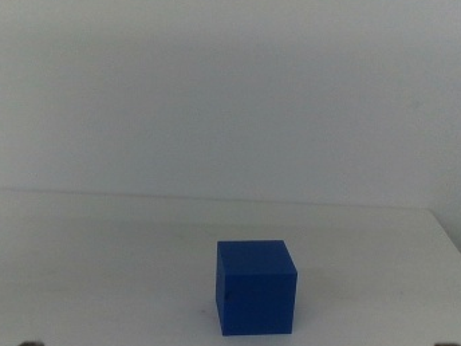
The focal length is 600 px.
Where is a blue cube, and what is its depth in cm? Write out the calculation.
Position in the image: (256, 272)
Edge pixels: (256, 242), (256, 334)
Span in the image = 334 - 242 = 92 px
Physical span ~ 6.8 cm
Depth = focal length * physical span / span in the image = 600 * 6.8 / 92 = 44.3 cm
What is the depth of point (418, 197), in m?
0.651
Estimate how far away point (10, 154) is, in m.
0.663
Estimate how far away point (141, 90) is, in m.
0.625
